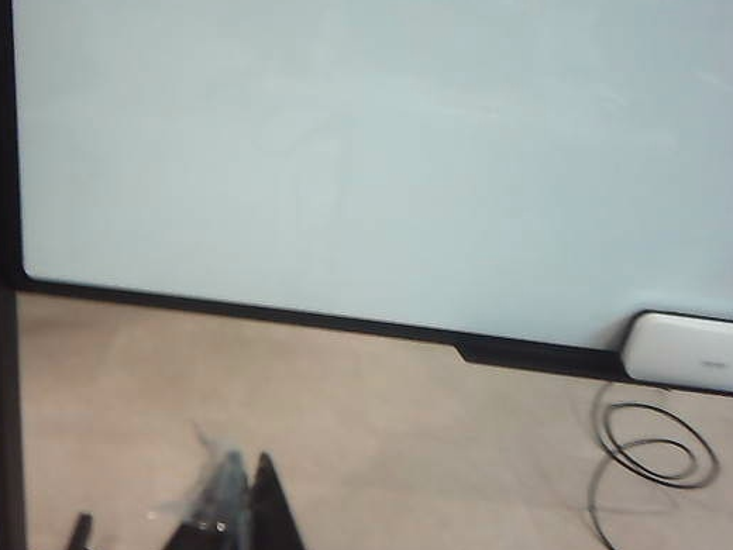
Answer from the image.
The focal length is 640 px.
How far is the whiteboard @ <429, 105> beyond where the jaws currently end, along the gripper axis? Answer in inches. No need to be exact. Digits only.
15
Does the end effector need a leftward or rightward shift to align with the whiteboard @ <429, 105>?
right
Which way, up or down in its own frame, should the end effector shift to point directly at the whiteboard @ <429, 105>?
down
